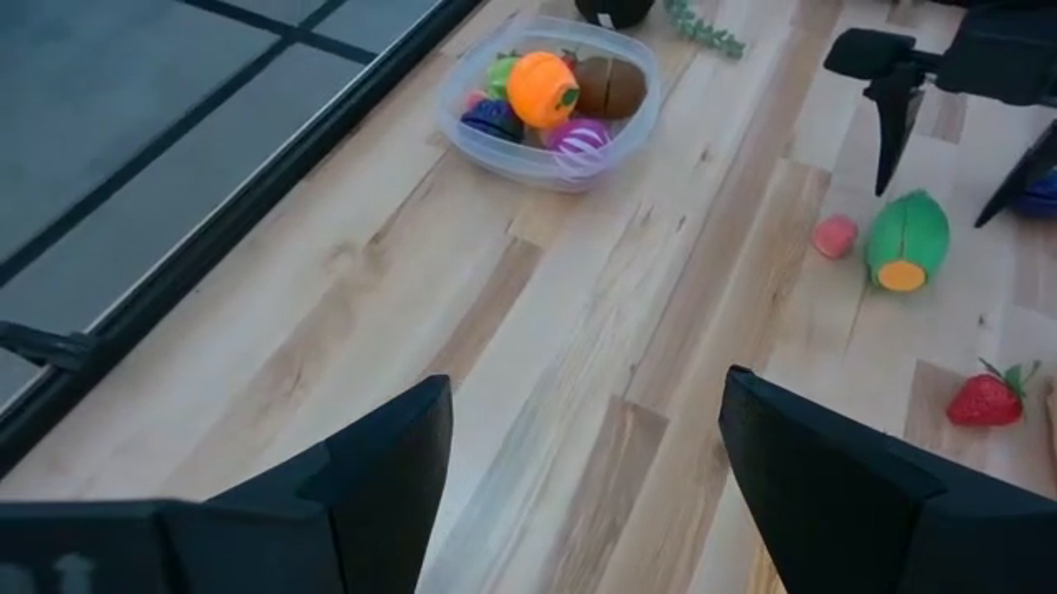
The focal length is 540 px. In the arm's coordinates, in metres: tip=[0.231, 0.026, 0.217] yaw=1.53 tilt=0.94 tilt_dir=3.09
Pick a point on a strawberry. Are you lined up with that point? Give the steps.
Strawberry: at (985, 405)
Spot straight below the gripper: (548, 562)
Gap right in the picture ~ 0.260 m
Gap up in the picture ~ 0.080 m
Picture right, in the arm's axes = (cos(yaw), sin(yaw)) = (cos(1.53), sin(1.53)) = (0.041, 0.999)
Picture up, in the arm's axes = (-sin(yaw), cos(yaw)) = (-0.999, 0.041)
Move = gap right * picture right + gap up * picture up = 0.260 * (0.041, 0.999) + 0.080 * (-0.999, 0.041) = (-0.069, 0.263) m
New position = tip + move = (0.231, 0.026) + (-0.069, 0.263) = (0.162, 0.289) m
Distance to move = sqrt((-0.069)**2 + 0.263**2) = 0.272 m
Lined up (within 0.02 m)? 0.272 >= 0.02, so no
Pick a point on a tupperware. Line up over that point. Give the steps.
Tupperware: at (519, 162)
Spot straight below the gripper: (548, 562)
Gap right in the picture ~ -0.020 m
Gap up in the picture ~ 0.270 m
Picture right, in the arm's axes = (cos(yaw), sin(yaw)) = (cos(1.53), sin(1.53)) = (0.041, 0.999)
Picture up, in the arm's axes = (-sin(yaw), cos(yaw)) = (-0.999, 0.041)
Move = gap right * picture right + gap up * picture up = -0.020 * (0.041, 0.999) + 0.270 * (-0.999, 0.041) = (-0.271, -0.009) m
New position = tip + move = (0.231, 0.026) + (-0.271, -0.009) = (-0.040, 0.017) m
Distance to move = sqrt((-0.271)**2 + (-0.009)**2) = 0.271 m
Already lined up (within 0.02 m)? 0.271 >= 0.02, so no
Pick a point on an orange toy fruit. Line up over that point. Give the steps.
Orange toy fruit: at (540, 83)
Spot straight below the gripper: (548, 562)
Gap right in the picture ~ -0.004 m
Gap up in the picture ~ 0.315 m
Picture right, in the arm's axes = (cos(yaw), sin(yaw)) = (cos(1.53), sin(1.53)) = (0.041, 0.999)
Picture up, in the arm's axes = (-sin(yaw), cos(yaw)) = (-0.999, 0.041)
Move = gap right * picture right + gap up * picture up = -0.004 * (0.041, 0.999) + 0.315 * (-0.999, 0.041) = (-0.315, 0.009) m
New position = tip + move = (0.231, 0.026) + (-0.315, 0.009) = (-0.084, 0.035) m
Distance to move = sqrt((-0.315)**2 + 0.009**2) = 0.315 m
Already lined up (within 0.02 m)? 0.315 >= 0.02, so no
